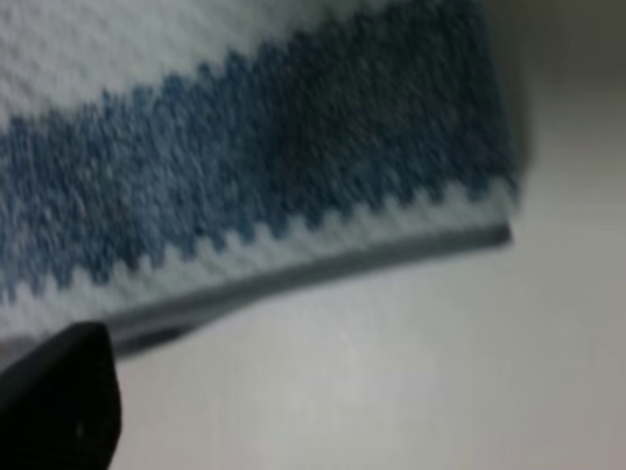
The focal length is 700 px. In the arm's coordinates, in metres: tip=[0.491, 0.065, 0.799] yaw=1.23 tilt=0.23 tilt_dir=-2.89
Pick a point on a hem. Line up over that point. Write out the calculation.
Hem: at (326, 265)
Spot straight below the gripper: (420, 259)
Error right in the image ≈ -0.025 m
Error up in the image ≈ -0.002 m
Image right, in the arm's axes = (cos(yaw), sin(yaw)) = (cos(1.23), sin(1.23)) = (0.334, 0.942)
Image up, in the arm's axes = (-sin(yaw), cos(yaw)) = (-0.942, 0.334)
Move = error right × image right + error up × image up = -0.025 × (0.334, 0.942) + (-0.002) × (-0.942, 0.334) = (-0.006, -0.024) m
Target = tip + move = (0.491, 0.065) + (-0.006, -0.024) = (0.485, 0.041) m
Length of the move = √((-0.006)² + (-0.024)²) = 0.025 m
Lined up already (within 0.02 m)? 0.025 ≥ 0.02, so no
